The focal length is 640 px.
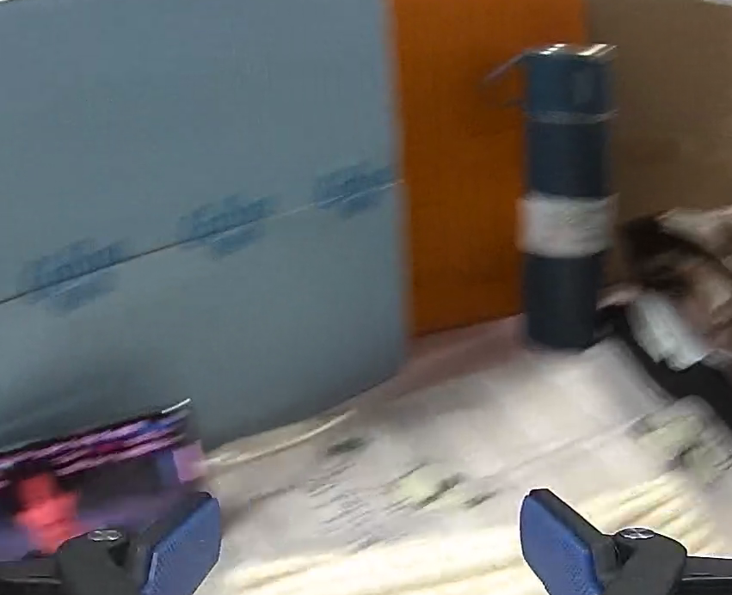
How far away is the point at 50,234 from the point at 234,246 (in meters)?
0.103

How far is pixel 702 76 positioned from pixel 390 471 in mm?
459

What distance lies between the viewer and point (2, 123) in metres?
0.253

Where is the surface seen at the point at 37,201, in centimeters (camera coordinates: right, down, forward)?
(-15.4, -4.7, 27.2)

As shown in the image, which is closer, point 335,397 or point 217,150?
point 217,150

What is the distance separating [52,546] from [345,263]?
23.7cm

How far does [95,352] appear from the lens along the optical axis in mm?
308

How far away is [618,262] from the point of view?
468 mm

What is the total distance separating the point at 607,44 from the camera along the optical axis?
1.582 feet

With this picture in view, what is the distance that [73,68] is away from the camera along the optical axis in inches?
10.54

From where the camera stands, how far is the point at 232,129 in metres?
0.329

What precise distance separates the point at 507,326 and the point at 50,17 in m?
0.399

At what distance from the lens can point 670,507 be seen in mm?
252

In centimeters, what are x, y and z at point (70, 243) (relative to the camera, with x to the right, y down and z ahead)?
(-14.3, -2.8, 28.8)

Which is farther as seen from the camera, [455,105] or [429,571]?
[455,105]

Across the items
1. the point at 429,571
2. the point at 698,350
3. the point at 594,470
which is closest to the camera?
the point at 429,571

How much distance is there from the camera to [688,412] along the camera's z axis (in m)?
0.338

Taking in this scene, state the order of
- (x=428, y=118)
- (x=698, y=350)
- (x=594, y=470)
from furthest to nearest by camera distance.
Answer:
(x=428, y=118), (x=698, y=350), (x=594, y=470)

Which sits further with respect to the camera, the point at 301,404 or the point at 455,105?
the point at 455,105

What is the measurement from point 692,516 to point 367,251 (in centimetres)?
24.9

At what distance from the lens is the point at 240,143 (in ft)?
1.095

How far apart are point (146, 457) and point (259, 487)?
0.067 meters

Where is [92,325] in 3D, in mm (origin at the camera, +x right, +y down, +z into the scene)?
(-138, 12, 303)
